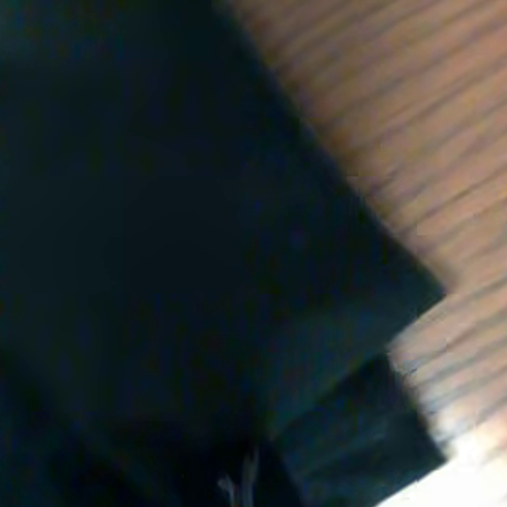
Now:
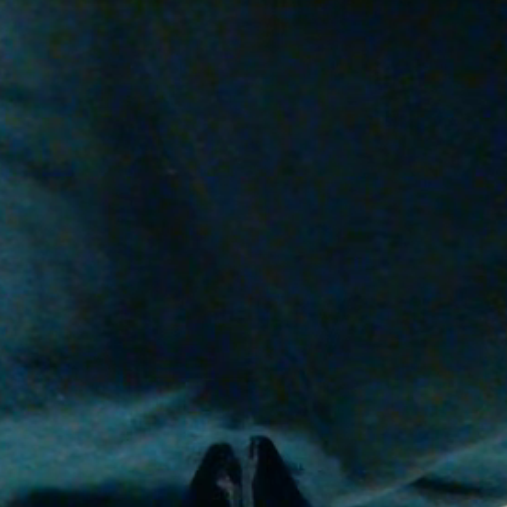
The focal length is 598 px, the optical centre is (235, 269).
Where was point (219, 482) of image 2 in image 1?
on the gripper
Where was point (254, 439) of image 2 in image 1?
on the gripper
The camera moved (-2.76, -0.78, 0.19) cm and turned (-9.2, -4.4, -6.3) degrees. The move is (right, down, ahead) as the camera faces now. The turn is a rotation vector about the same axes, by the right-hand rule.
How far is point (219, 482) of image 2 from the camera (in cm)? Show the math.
Same point in image 1: it moves with the camera, so can't triangulate
Depth by eye ≈ 7.7 cm
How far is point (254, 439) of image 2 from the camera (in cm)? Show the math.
Same point in image 1: it moves with the camera, so can't triangulate
Depth by eye ≈ 9.2 cm
